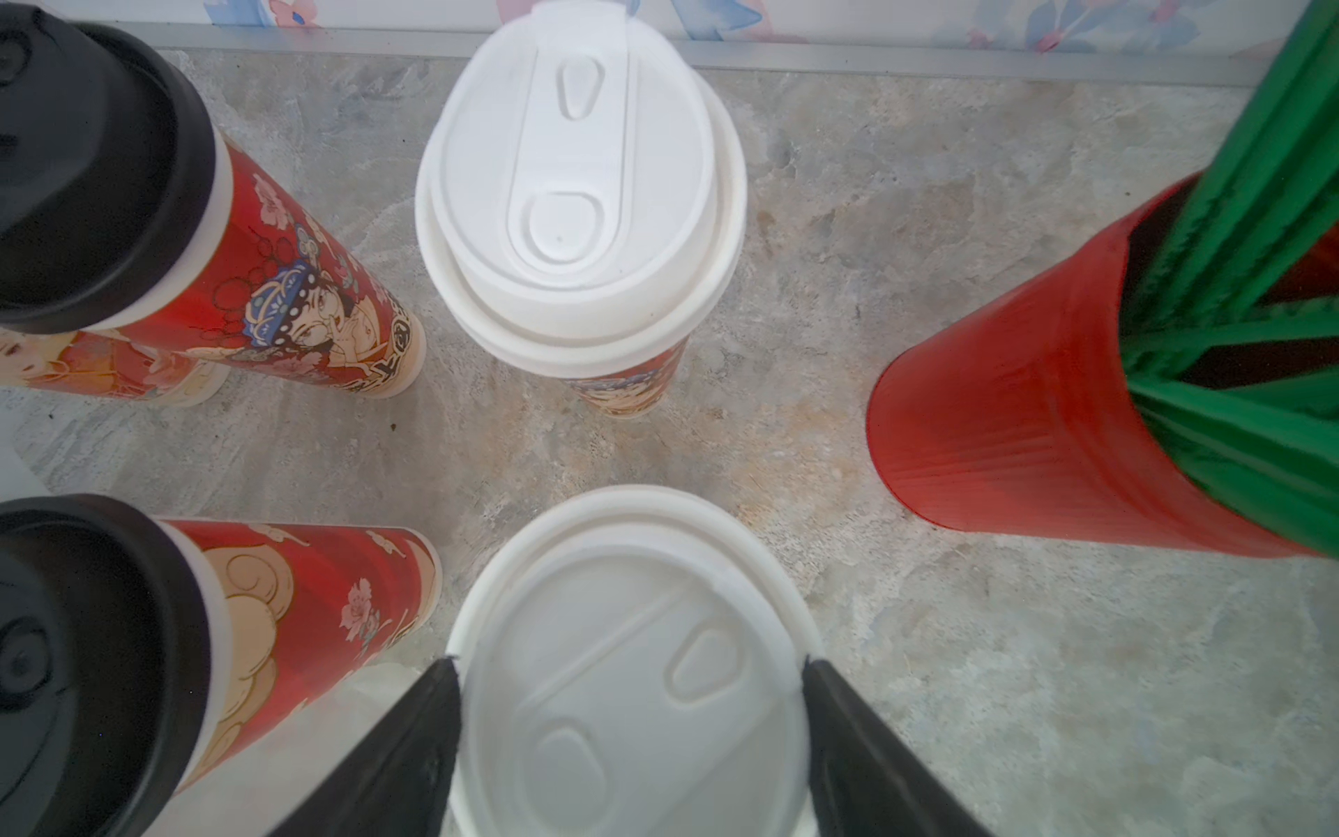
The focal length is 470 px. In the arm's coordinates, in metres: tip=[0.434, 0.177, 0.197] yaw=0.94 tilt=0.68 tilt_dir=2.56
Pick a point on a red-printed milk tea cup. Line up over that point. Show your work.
Red-printed milk tea cup: pixel (629, 709)
Where the gripper would land: (644, 673)
Offset right in the image ≈ -0.003 m
Offset up in the image ≈ -0.007 m
Image right, in the arm's axes = (cos(yaw), sin(yaw)) = (cos(0.94), sin(0.94)) = (0.590, 0.808)
Image up, in the arm's axes = (-sin(yaw), cos(yaw)) = (-0.808, 0.590)
Move = offset right × image right + offset up × image up = -0.003 × (0.590, 0.808) + (-0.007) × (-0.808, 0.590) = (0.004, -0.007) m
Goal = tip + move = (0.434, 0.177) + (0.004, -0.007) = (0.438, 0.170) m
Distance to move = √(0.004² + (-0.007)²) = 0.008 m
Lined up before moving (within 0.02 m)? 0.008 < 0.02, so yes
